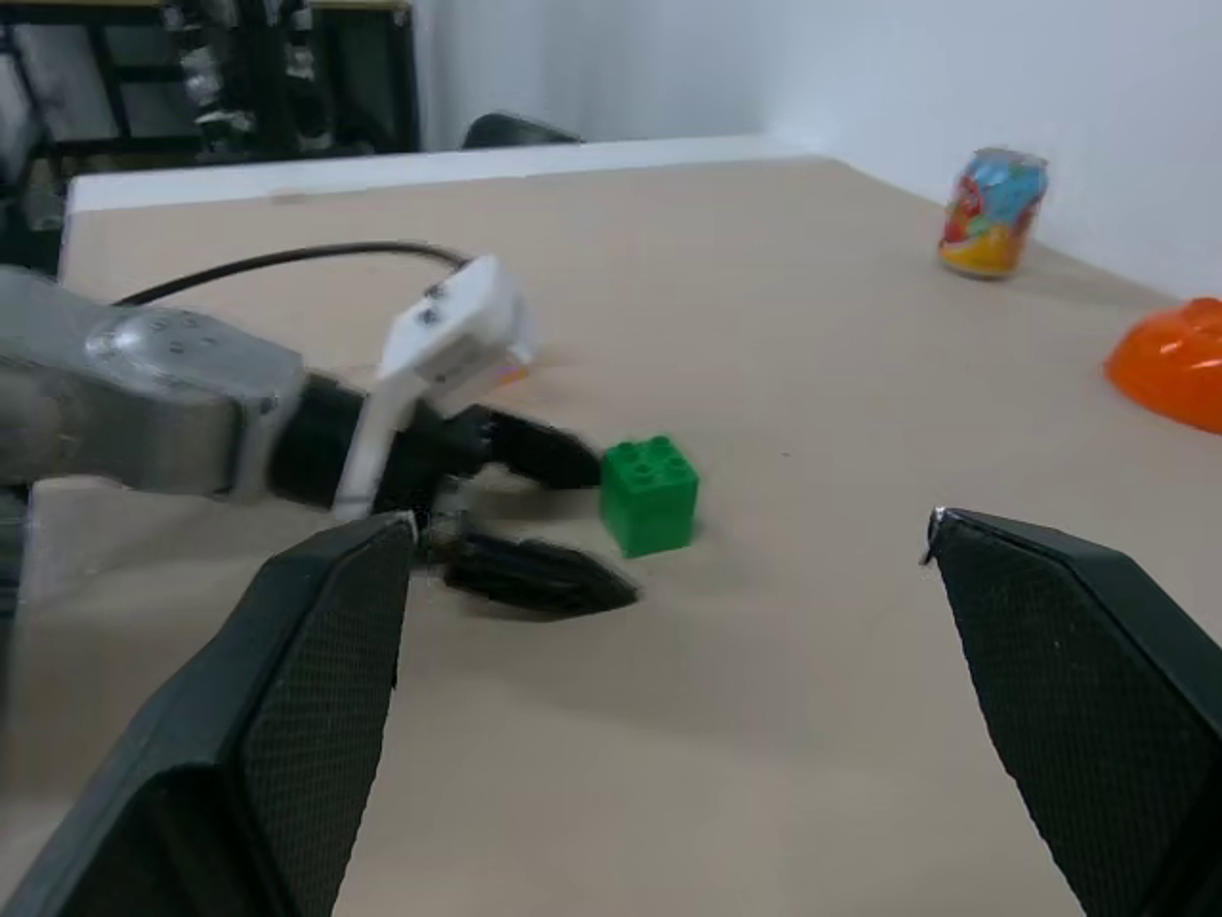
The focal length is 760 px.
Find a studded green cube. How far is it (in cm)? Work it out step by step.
Pixel: (652, 486)
Edge pixels: (639, 441), (659, 550)
Size in pixels = sqrt((659 - 639)^2 + (550 - 441)^2) = 111 px
True size: about 4.5 cm
Depth = focal length * true size / size in pixels = 760 * 4.5 / 111 = 30.8 cm
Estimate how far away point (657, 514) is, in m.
0.300
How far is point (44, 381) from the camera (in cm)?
21.7
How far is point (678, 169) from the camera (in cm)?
79.5
